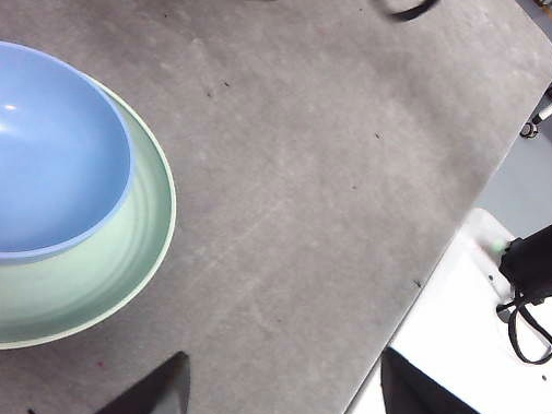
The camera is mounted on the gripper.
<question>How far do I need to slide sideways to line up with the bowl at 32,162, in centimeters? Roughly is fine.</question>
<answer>15 to the left</answer>
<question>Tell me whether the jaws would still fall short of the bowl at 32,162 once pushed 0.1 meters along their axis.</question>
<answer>Yes</answer>
